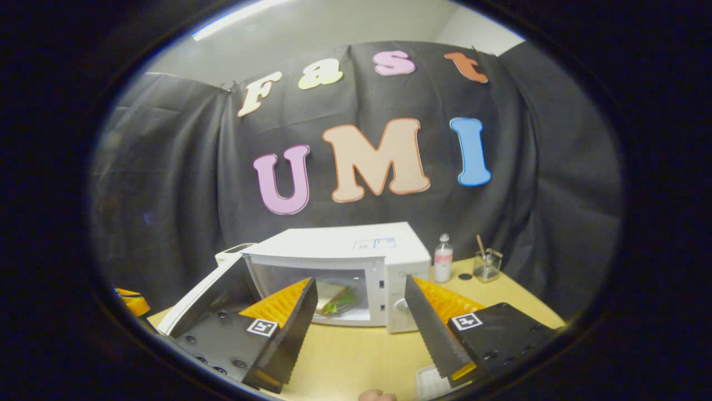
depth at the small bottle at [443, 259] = 48.1 cm
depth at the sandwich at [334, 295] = 41.6 cm
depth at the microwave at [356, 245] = 36.5 cm
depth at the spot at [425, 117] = 56.9 cm
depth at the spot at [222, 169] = 69.2 cm
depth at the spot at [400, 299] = 26.9 cm
